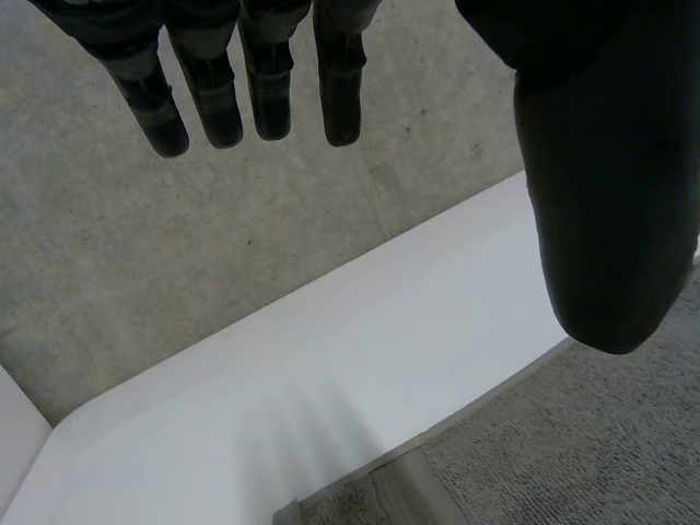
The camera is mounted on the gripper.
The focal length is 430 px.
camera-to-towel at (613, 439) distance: 232mm
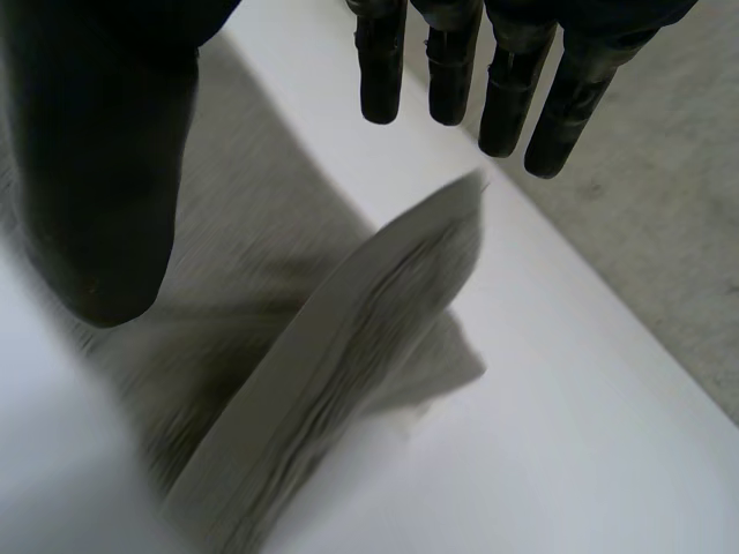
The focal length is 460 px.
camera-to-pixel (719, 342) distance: 559mm
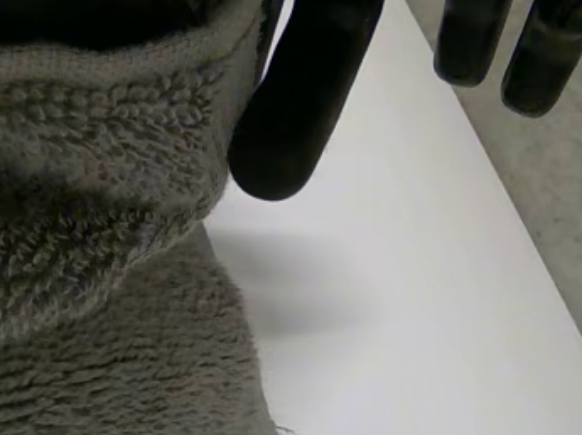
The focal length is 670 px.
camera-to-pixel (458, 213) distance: 482mm
